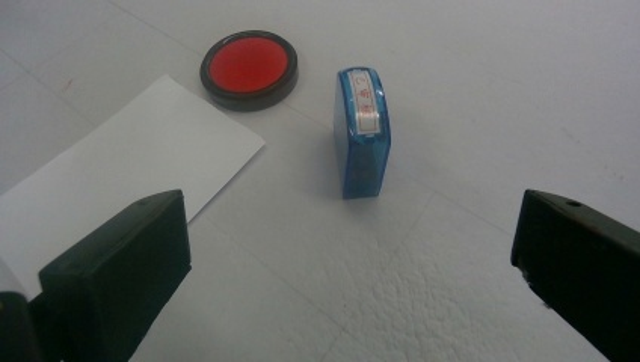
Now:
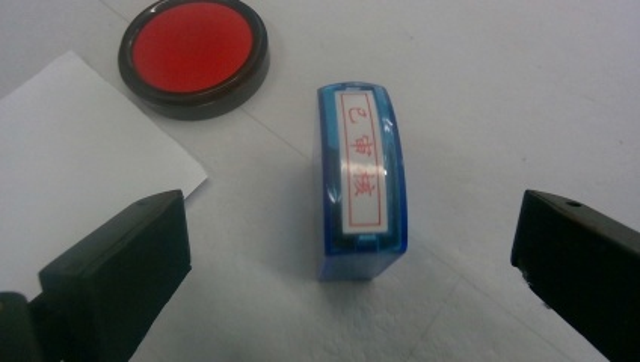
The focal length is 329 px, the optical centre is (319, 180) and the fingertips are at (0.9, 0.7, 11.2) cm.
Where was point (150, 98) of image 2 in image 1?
[222, 97]
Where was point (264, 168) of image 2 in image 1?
[301, 136]
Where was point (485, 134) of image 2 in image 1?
[446, 107]
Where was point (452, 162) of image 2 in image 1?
[425, 125]
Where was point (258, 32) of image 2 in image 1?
[291, 54]
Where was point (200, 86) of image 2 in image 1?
[255, 88]
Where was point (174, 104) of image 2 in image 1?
[239, 100]
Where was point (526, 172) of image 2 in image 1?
[475, 129]
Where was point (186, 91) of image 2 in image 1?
[246, 91]
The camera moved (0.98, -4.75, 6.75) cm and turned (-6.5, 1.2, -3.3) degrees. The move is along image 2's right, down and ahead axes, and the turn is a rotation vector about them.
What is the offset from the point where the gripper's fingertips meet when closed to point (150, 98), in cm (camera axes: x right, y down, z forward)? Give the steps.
Match in image 1: (222, 97)
Lens distortion: small
Without the rotation = (222, 97) rotated by (6.5, -1.2, 3.3) degrees = (217, 49)
Parallax in x = 217 - 150 = 67 px
Pixels from centre = 217 - 319 = -102 px
Depth = (focal length × move right - pixels from centre × move ahead) / parallax = (329 × 0.98 - (-102) × 6.75) / 67 = (322.42 - (-688.5)) / 67 = 1010.92 / 67 = 15.1 cm
Right of the camera = (x - centre x) × depth / focal length = (150 - 319) × 15.1 / 329 = -7.8 cm
Down from the camera = (y - centre y) × depth / focal length = (98 - 180) × 15.1 / 329 = -3.8 cm
From the fingertips = (right, down, depth) - fingertips = (-7.8, -3.8, 15.1) - (0.9, 0.7, 11.2) = (-8.7, -4.5, 3.9) cm
Between the fingers? no
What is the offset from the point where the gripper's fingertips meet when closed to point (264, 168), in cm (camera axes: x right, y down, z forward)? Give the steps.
Match in image 1: (301, 136)
Lens distortion: small
Without the rotation = (301, 136) rotated by (6.5, -1.2, 3.3) degrees = (297, 96)
Parallax in y = 96 - 168 = -72 px
Pixels from centre = 96 - 180 = -84 px
Depth = (focal length × move down - pixels from centre × move ahead) / parallax = (329 × (-4.75) - (-84) × 6.75) / (-72) = (-1562.75 - (-567)) / (-72) = -995.75 / (-72) = 13.8 cm
Right of the camera = (x - centre x) × depth / focal length = (264 - 319) × 13.8 / 329 = -2.3 cm
Down from the camera = (y - centre y) × depth / focal length = (168 - 180) × 13.8 / 329 = -0.5 cm
From the fingertips = (right, down, depth) - fingertips = (-2.3, -0.5, 13.8) - (0.9, 0.7, 11.2) = (-3.2, -1.2, 2.6) cm
Between the fingers? no
